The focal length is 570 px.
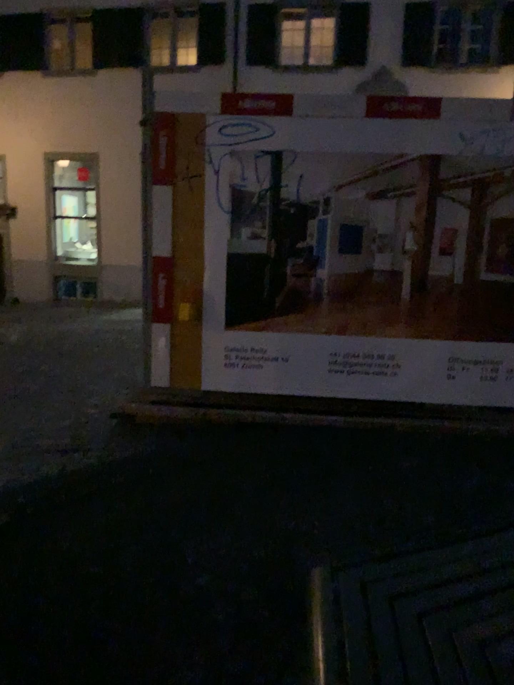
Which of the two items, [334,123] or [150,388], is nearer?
[334,123]

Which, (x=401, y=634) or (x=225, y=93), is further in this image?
(x=225, y=93)

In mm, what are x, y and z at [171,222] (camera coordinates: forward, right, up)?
(4086, -610, 814)

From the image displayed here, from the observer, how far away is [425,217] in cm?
399

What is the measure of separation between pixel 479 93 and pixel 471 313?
1491 millimetres

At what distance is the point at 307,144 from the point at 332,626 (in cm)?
330

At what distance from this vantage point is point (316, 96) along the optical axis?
3.95m

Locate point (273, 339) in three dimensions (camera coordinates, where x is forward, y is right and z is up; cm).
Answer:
(418, 13, -4)

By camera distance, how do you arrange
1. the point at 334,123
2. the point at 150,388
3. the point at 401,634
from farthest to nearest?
the point at 150,388 > the point at 334,123 > the point at 401,634

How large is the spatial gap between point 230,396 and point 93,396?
144 cm

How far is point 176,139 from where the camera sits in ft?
13.2

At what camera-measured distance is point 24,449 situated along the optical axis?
12.8 ft

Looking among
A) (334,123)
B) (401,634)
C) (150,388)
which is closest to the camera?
(401,634)

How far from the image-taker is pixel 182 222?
4105mm

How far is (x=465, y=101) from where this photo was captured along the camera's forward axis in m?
3.85

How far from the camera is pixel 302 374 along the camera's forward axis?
13.9 feet

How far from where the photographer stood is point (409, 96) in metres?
3.90

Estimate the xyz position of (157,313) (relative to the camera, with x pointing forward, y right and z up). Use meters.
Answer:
(4.24, -0.73, 0.16)

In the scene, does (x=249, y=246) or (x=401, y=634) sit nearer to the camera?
(x=401, y=634)

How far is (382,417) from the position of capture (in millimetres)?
4191

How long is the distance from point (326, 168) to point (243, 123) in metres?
0.66

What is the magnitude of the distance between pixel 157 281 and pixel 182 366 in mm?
663

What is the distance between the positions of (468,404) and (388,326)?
0.85 meters
